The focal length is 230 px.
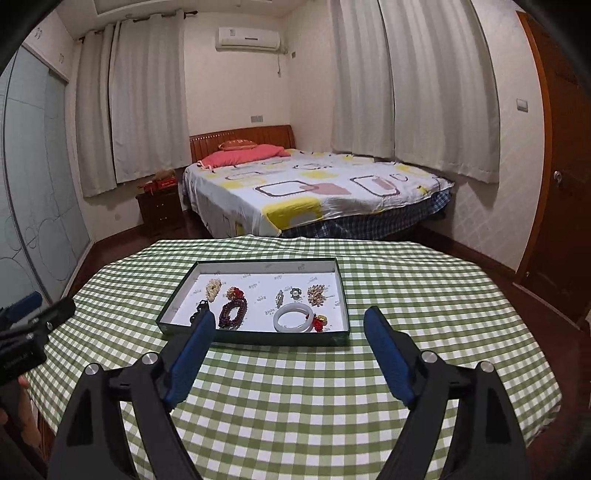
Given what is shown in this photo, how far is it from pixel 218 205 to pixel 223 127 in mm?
1861

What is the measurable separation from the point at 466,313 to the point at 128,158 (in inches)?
109.09

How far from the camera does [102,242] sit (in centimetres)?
200.8

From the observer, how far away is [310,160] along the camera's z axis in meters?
1.819

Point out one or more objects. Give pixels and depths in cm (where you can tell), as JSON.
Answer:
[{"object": "dark red bead bracelet", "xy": [233, 314]}, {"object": "round table", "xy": [295, 387], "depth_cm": 26.9}, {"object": "shallow dark green tray", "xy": [255, 337], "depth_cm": 32.5}, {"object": "bed", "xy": [314, 192], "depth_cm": 86.1}, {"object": "white bangle", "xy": [294, 319]}, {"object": "wooden door", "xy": [553, 221]}]

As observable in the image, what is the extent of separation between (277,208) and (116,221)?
7.877 feet

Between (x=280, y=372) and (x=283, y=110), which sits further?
(x=283, y=110)

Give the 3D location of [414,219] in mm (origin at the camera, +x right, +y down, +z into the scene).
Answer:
(735, -198, 1158)

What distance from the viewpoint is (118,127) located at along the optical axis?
1587 mm

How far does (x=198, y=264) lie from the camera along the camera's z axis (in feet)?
1.704

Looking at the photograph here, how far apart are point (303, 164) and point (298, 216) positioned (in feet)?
3.335

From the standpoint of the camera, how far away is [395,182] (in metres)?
1.144

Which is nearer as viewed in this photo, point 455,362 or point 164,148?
point 455,362

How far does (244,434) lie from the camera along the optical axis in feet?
0.682

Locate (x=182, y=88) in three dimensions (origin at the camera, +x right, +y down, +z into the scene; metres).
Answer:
(-1.150, -1.805, 1.789)

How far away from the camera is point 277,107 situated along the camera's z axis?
2.605 m

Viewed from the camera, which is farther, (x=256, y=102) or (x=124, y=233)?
(x=256, y=102)

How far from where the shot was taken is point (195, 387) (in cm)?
26.7
